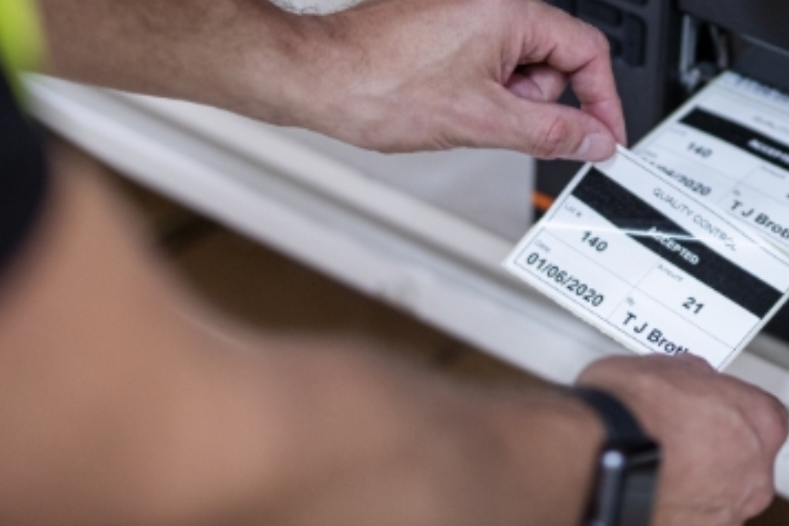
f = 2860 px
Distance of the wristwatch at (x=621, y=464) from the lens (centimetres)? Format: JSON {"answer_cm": 102.3}
